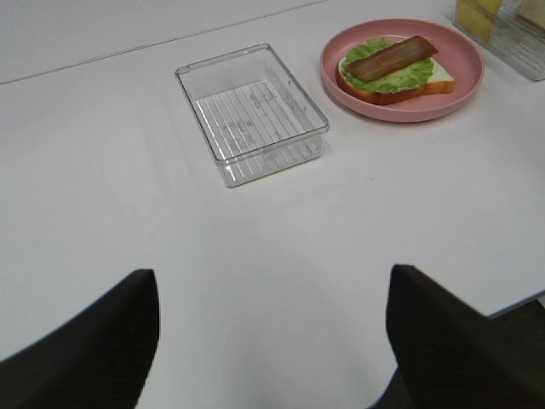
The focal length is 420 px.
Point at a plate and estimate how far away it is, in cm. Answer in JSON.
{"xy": [458, 55], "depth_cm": 57.6}
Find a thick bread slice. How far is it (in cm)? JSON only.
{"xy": [441, 81], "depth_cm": 53.5}
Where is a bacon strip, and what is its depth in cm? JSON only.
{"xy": [415, 48], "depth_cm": 56.3}
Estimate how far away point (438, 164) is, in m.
0.478
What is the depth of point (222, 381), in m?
0.340
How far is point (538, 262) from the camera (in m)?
0.392
